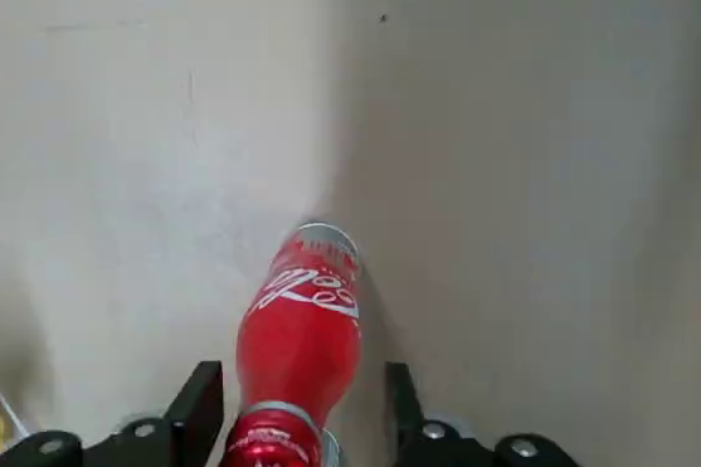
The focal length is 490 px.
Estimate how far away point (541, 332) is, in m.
0.312
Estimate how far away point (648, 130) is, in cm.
27.6
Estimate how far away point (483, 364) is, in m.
0.320
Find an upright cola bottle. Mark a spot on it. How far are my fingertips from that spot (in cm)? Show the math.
Where the fingertips would meet: at (304, 385), depth ~ 15.6 cm
Upright cola bottle: at (301, 319), depth ~ 18.1 cm
Ahead = object depth - fingertip depth = 18.1 - 15.6 = 2.5 cm
Right of the fingertips ~ -0.3 cm
Down from the fingertips ~ -1.7 cm
Distance = sqrt(ahead**2 + right**2 + down**2) = sqrt(2.5**2 + (-0.3)**2 + (-1.7)**2) = 3.0 cm
